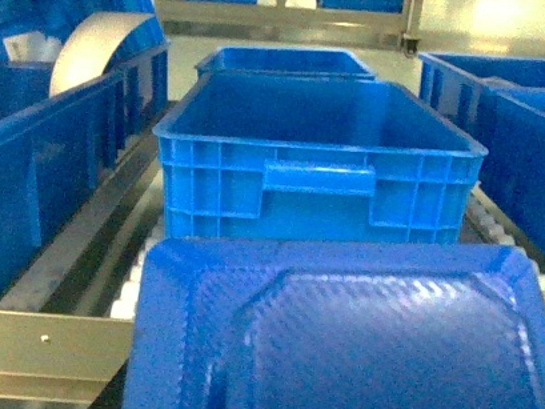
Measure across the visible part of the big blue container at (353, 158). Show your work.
Real size: about 29.7 cm
Edge pixels: (159, 154), (481, 161)
Size in the image = sqrt((481 - 159)^2 + (161 - 154)^2) = 322 px
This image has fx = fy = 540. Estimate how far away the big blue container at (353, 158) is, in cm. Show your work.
Distance from the camera = focal length * real size / size in the image = 540 * 29.7 / 322 = 49.8 cm
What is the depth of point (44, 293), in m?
0.499
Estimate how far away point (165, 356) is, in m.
0.074
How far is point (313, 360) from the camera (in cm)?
7.2
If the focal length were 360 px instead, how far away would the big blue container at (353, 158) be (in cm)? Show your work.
Distance from the camera = focal length * real size / size in the image = 360 * 29.7 / 322 = 33.2 cm
